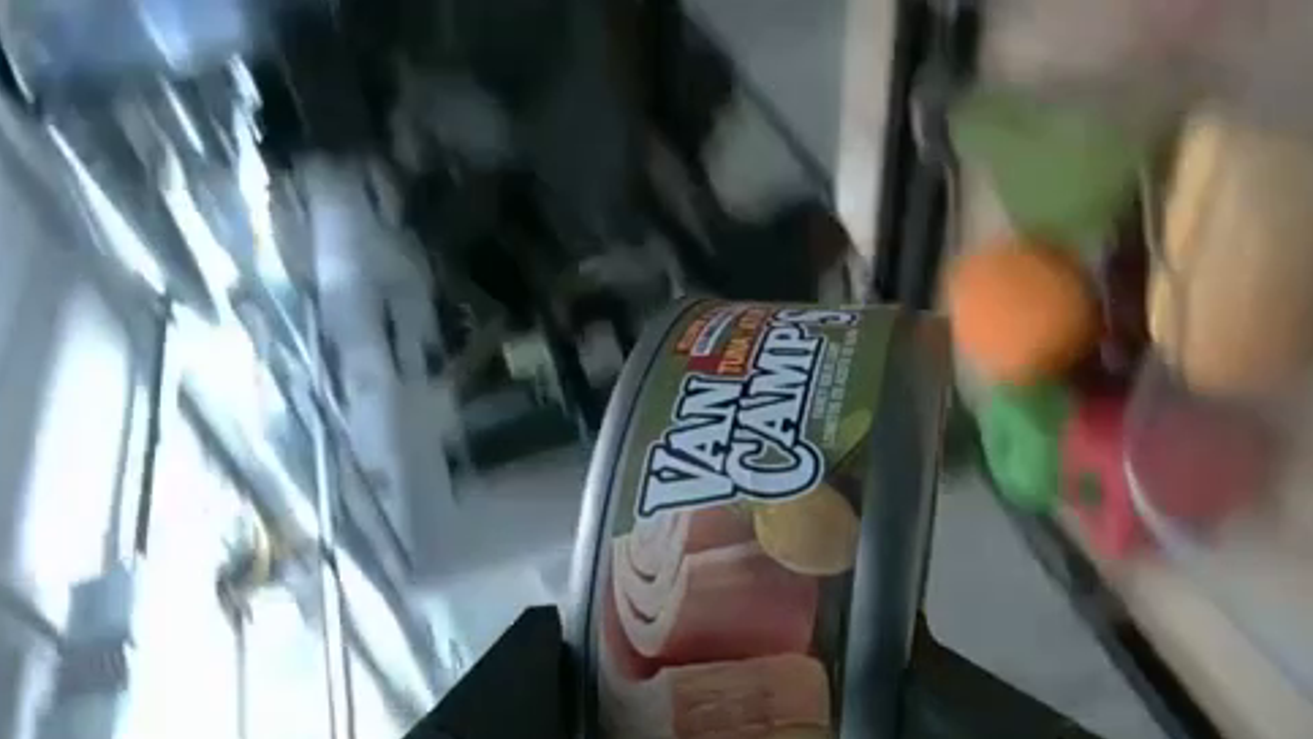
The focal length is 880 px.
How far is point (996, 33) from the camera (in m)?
0.525
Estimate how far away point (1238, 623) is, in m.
0.476
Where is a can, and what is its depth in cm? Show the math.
Pixel: (757, 525)
Opposite edges: (575, 574), (917, 622)
Apparent size = √((917 − 575)² + (622 − 574)²) = 345 px
True size ≈ 3.6 cm
Depth = focal length × true size ÷ apparent size = 880 × 3.6 ÷ 345 = 9.2 cm
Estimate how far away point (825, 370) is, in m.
0.096
